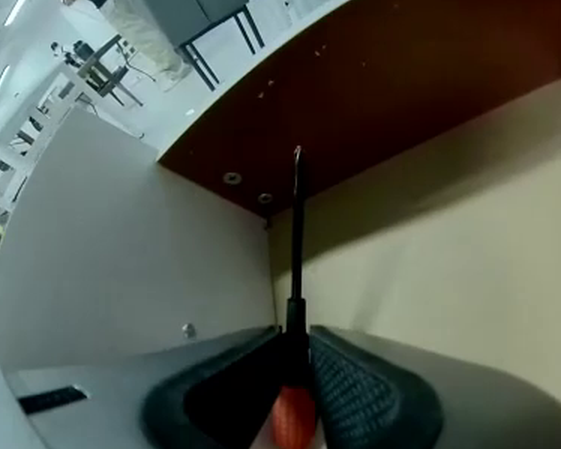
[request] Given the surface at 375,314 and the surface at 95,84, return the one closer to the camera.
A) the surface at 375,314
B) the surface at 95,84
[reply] A) the surface at 375,314
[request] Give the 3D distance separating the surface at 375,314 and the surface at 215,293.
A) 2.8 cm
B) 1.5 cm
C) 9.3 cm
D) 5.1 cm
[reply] C) 9.3 cm
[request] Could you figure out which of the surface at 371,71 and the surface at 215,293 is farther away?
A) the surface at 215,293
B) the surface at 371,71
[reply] A) the surface at 215,293
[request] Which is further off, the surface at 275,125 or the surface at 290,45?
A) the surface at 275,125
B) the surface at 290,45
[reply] A) the surface at 275,125
